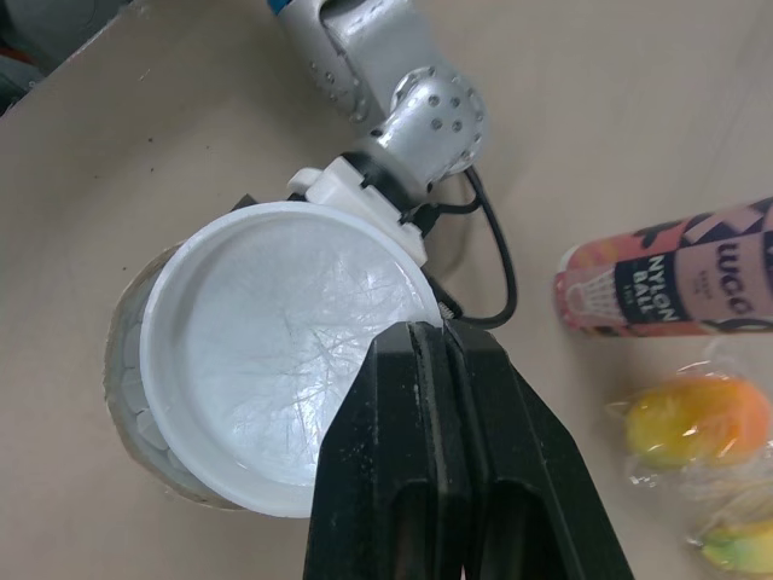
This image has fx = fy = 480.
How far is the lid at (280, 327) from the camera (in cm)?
10.0
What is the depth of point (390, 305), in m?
0.107
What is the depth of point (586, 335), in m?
0.321
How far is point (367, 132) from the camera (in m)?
0.228
